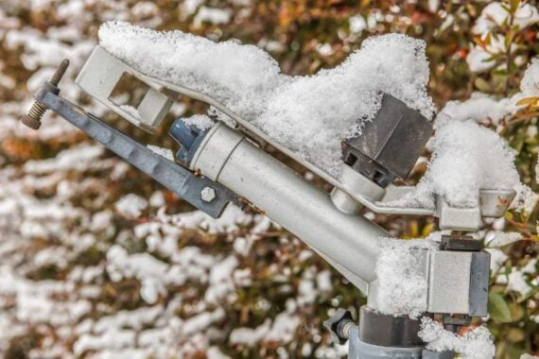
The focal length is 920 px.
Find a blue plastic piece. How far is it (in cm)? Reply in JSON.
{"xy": [186, 139], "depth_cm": 63.2}
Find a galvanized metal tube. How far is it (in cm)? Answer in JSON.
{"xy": [293, 204], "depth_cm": 61.0}
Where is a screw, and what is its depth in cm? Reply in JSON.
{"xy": [39, 106], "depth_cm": 65.6}
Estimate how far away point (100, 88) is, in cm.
62.4
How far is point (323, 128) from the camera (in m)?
0.610
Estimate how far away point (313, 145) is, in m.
0.611
